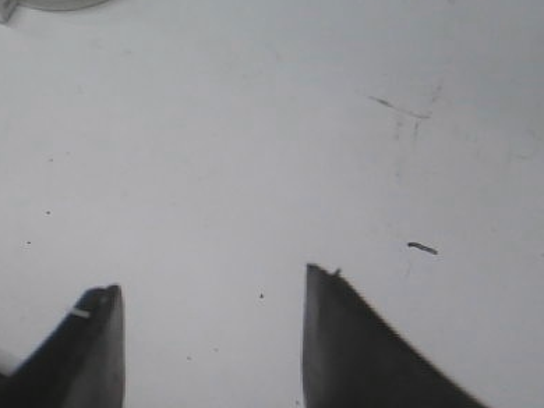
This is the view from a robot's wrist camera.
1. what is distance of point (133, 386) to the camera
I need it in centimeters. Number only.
33.2
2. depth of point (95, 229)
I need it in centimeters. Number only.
35.1
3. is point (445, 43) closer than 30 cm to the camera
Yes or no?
No
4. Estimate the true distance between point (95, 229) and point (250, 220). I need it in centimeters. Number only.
8.1
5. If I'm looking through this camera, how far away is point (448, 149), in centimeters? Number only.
38.6
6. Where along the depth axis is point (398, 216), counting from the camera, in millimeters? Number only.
372
